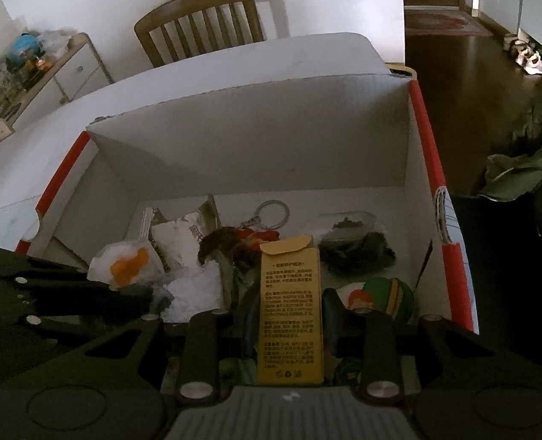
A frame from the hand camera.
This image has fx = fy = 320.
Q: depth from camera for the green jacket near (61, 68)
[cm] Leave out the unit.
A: No green jacket visible
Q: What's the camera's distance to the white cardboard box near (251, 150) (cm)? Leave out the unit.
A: 24.3
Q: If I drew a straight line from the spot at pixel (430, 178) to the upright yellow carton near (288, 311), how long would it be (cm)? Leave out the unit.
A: 8.6
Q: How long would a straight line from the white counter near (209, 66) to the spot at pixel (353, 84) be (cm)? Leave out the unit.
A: 36.6
